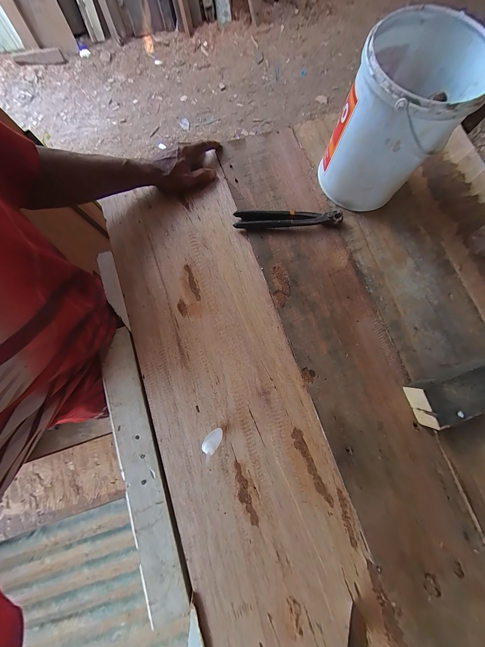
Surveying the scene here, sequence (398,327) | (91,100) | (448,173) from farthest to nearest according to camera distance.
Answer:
(91,100), (448,173), (398,327)

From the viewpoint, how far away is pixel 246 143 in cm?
47.3

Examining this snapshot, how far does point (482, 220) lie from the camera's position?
0.46m

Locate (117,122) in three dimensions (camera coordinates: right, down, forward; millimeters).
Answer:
(-932, -1499, 1562)

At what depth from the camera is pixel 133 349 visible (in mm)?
399

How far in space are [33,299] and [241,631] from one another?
21.34 inches

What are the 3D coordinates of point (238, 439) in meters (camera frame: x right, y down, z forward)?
(-0.007, 0.204, 0.366)

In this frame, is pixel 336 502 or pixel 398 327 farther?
pixel 398 327

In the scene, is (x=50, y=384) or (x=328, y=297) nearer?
(x=50, y=384)

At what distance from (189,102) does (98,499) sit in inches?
96.06

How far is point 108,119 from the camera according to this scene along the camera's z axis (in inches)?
63.34

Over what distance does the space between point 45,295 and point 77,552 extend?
135.5 cm

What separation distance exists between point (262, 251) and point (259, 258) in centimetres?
1.6

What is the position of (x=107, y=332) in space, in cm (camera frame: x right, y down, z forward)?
(-24.2, 1.6, 37.4)

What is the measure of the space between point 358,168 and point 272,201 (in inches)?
6.51

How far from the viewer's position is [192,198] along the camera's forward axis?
1.500ft

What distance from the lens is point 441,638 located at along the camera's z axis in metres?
0.32

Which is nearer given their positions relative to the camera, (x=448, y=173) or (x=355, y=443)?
(x=355, y=443)

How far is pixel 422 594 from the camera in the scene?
1.071 feet

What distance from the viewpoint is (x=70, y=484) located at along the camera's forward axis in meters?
0.38

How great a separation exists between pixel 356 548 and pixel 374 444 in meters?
0.16

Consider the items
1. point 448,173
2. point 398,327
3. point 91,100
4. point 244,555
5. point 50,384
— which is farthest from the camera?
point 91,100

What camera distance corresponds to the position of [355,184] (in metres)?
0.40
